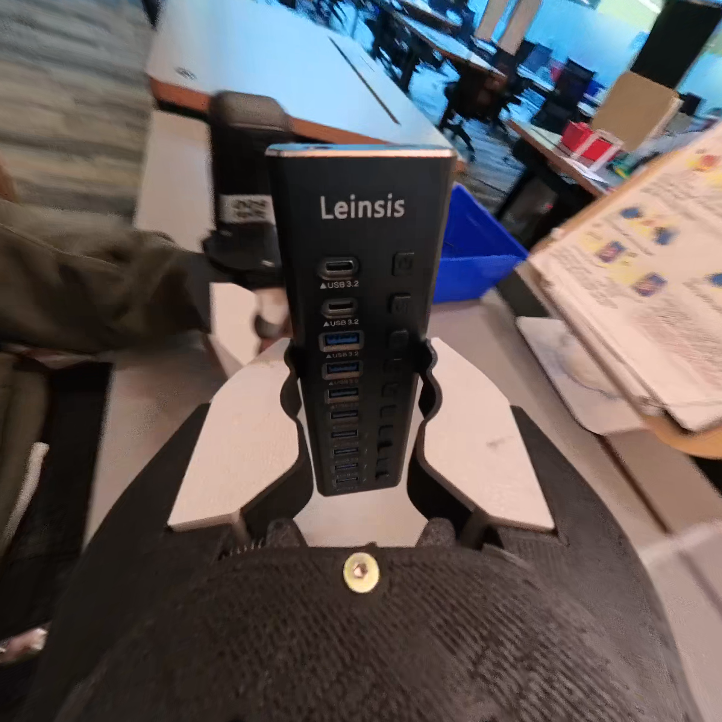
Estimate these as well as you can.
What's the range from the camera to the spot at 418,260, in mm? Close to 95 millimeters.
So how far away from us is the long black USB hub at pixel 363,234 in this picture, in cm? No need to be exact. That's 9 centimeters.
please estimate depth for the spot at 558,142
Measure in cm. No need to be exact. 193 centimeters.
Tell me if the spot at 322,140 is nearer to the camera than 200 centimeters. yes
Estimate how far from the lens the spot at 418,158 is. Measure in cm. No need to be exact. It's roughly 8 centimeters from the lens.
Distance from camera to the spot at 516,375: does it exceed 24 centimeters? yes
